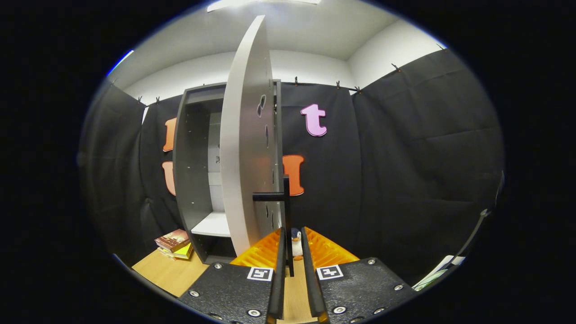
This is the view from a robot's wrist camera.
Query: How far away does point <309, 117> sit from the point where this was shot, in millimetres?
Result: 993 millimetres
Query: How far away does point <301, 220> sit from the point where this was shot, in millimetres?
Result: 963 millimetres
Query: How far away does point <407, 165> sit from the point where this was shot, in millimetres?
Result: 701 millimetres
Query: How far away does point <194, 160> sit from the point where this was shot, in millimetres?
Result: 525 millimetres
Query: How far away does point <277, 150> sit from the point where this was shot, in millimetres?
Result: 443 millimetres
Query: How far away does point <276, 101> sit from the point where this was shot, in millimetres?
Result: 436 millimetres
